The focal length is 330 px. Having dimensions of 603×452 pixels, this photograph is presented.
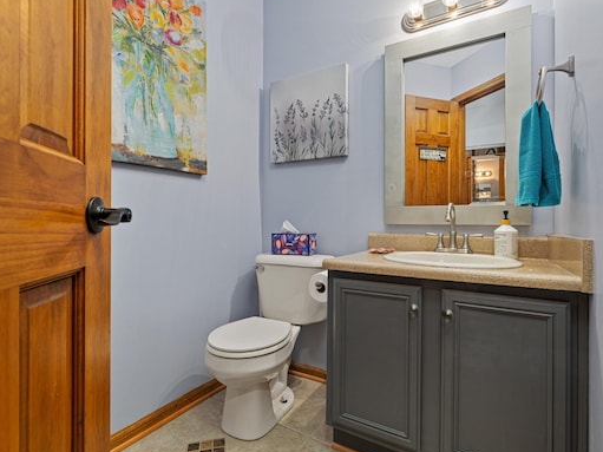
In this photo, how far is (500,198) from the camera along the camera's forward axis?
1546mm

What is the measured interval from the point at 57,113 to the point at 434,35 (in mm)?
1736

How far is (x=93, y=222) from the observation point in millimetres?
588

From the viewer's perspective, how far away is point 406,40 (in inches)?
67.9

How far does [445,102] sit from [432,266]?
3.14 feet

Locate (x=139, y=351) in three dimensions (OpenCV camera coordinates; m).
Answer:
(-0.74, 0.57, 1.52)

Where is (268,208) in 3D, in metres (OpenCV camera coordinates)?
(-0.22, -0.12, 2.24)

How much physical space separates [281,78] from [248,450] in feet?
6.80

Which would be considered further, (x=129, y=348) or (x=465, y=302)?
(x=129, y=348)

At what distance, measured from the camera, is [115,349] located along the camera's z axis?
4.61 ft

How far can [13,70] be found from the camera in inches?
15.8

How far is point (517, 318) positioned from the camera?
1.05 metres

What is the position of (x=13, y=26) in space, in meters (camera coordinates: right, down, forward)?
(-0.35, -0.24, 0.40)

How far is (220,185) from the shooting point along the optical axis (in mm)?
1948

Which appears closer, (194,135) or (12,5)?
(12,5)

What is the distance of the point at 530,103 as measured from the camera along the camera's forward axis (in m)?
1.46

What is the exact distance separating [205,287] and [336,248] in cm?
79

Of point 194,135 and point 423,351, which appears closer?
point 423,351

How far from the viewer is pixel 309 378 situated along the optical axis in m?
2.03

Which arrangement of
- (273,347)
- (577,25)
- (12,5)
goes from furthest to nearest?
(273,347), (577,25), (12,5)

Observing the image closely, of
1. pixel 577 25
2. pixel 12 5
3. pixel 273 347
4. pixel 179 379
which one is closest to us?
pixel 12 5

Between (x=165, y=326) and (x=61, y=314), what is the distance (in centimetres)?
121

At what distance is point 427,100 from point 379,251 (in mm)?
832
